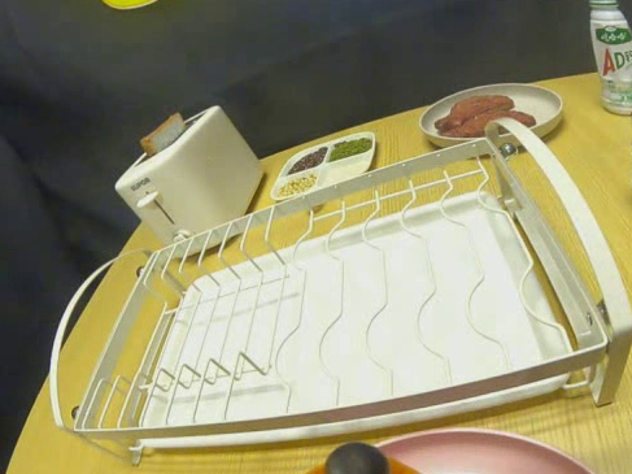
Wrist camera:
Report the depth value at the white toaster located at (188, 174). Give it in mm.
519 mm
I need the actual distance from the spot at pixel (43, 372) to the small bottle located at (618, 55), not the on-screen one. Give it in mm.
1235 mm
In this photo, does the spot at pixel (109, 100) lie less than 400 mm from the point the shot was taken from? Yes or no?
No
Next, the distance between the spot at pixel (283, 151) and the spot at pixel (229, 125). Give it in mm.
178 mm
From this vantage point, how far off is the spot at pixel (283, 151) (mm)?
794 mm
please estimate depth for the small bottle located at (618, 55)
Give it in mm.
387 mm
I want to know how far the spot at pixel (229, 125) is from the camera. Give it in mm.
632 mm
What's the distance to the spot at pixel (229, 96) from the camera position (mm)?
737 mm
